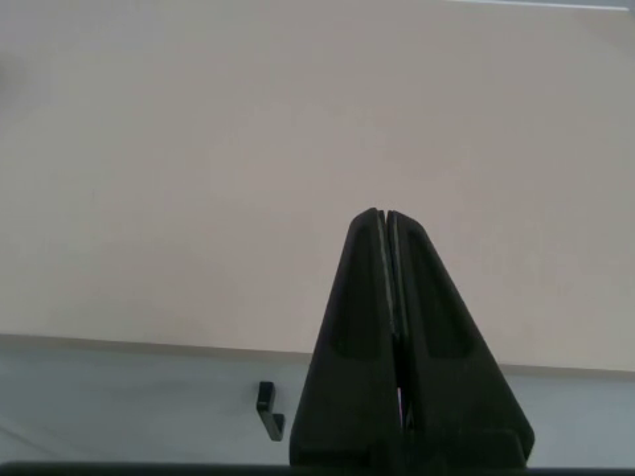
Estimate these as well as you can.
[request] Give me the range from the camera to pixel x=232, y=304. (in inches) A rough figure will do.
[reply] The depth is 12 in.
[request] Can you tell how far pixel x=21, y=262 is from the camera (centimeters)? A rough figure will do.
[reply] 32 cm, roughly.
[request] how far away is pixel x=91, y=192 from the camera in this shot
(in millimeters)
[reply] The camera is 354 mm from pixel x=91, y=192.
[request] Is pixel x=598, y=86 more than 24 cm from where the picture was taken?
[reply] Yep
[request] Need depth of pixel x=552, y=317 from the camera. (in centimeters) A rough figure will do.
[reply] Estimated at 28 cm.
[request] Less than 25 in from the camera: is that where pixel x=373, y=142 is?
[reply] Yep
